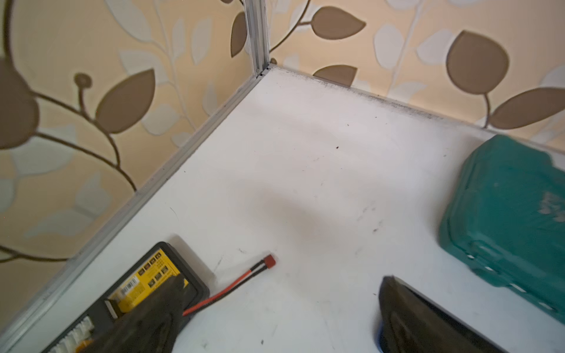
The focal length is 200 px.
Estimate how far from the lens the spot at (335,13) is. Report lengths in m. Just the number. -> 0.387
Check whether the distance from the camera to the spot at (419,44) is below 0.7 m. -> Yes
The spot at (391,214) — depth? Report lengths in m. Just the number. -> 0.281
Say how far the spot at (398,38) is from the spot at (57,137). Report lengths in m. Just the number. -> 0.536
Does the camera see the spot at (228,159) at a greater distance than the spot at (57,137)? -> Yes
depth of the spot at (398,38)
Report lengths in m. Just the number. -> 0.373
